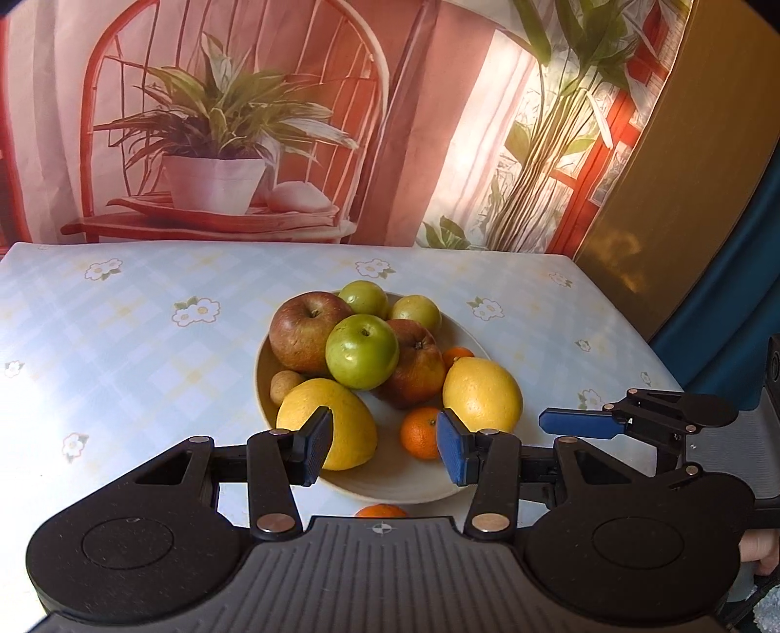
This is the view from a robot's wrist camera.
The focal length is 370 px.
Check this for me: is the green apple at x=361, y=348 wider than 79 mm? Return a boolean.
False

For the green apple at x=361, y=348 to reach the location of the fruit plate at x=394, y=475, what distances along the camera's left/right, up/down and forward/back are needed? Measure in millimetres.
Right by 20 mm / down by 89 mm / forward by 26 mm

